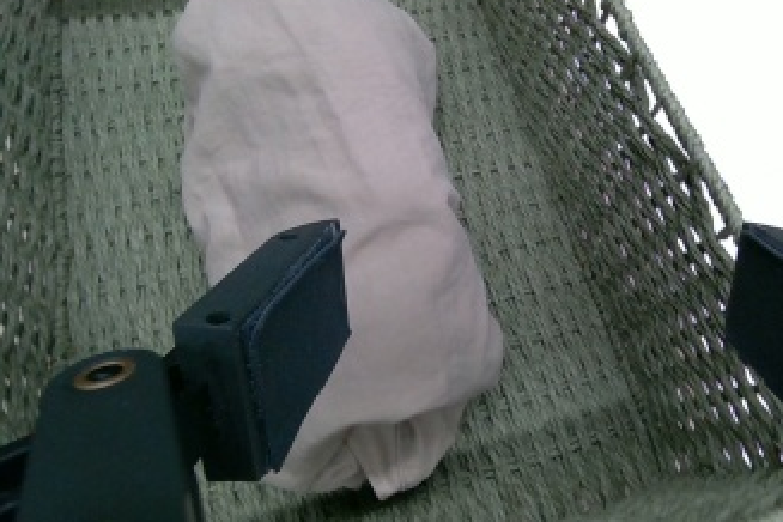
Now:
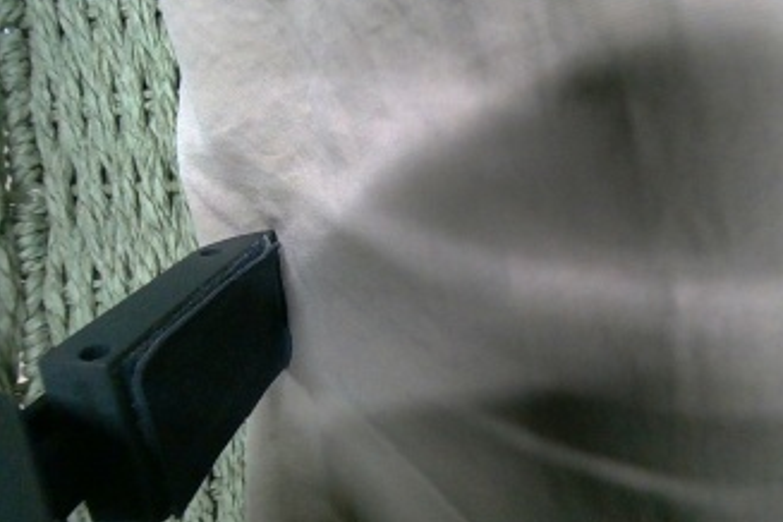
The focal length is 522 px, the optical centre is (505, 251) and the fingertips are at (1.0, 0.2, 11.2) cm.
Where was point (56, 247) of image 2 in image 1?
[77, 270]
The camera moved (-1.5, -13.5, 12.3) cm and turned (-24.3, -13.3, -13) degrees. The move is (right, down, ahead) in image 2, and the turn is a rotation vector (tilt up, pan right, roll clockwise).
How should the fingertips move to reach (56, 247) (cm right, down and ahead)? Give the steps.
In image 1: (77, 270)
Lens distortion: small
Corrected for the turn = (77, 270) rotated by (24.3, 13.3, 13) degrees = (247, -30)
Disparity in y = -30 - 247 = -277 px
Pixels from centre = -30 - 251 = -281 px
Depth = (focal length × move down - pixels from centre × move ahead) / disparity = (522 × (-13.5) - (-281) × 12.3) / (-277) = (-7047 - (-3456.3)) / (-277) = -3590.7 / (-277) = 13.0 cm
Right of the camera = (x - centre x) × depth / focal length = (56 - 505) × 13.0 / 522 = -11.2 cm
Down from the camera = (y - centre y) × depth / focal length = (247 - 251) × 13.0 / 522 = -0.1 cm
From the fingertips = (right, down, depth) - fingertips = (-11.2, -0.1, 13.0) - (1.0, 0.2, 11.2) = (-12.2, -0.3, 1.8) cm
Between the fingers? no
